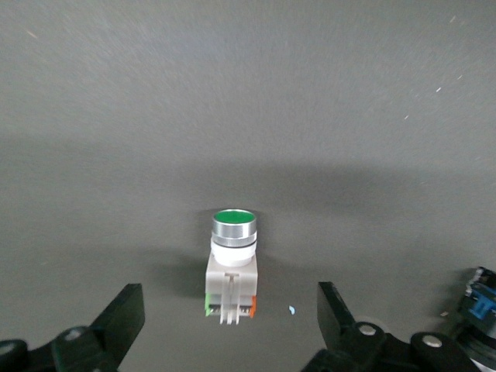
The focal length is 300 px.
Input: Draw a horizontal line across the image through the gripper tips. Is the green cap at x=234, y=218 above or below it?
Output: above
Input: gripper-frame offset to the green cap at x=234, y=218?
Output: right by 0.1 centimetres; up by 4.3 centimetres; forward by 2.2 centimetres
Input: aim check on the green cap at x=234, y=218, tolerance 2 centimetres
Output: no
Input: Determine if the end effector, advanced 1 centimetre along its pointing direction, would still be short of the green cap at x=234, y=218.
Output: yes
